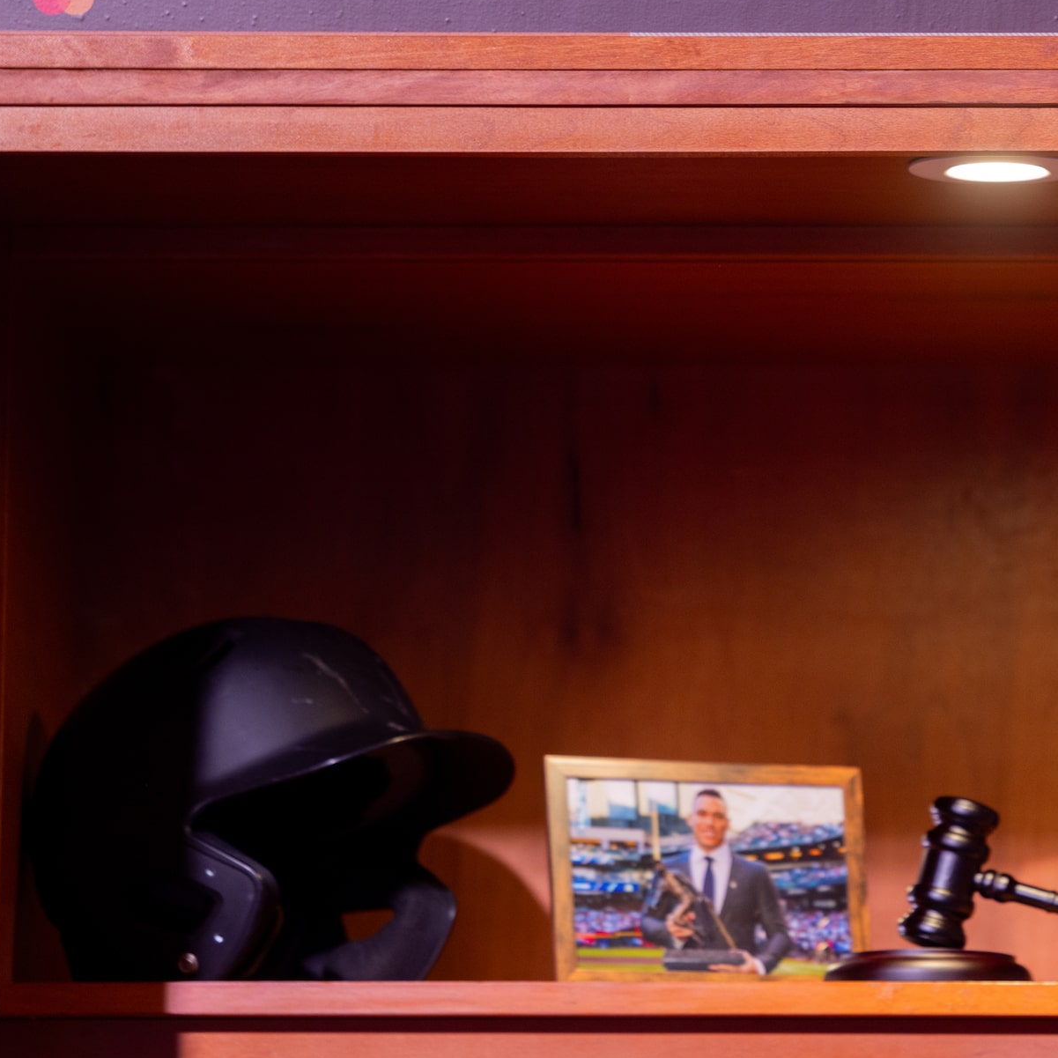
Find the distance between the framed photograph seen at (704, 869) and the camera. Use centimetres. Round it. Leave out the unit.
231

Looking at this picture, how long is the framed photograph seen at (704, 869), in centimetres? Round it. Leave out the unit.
20

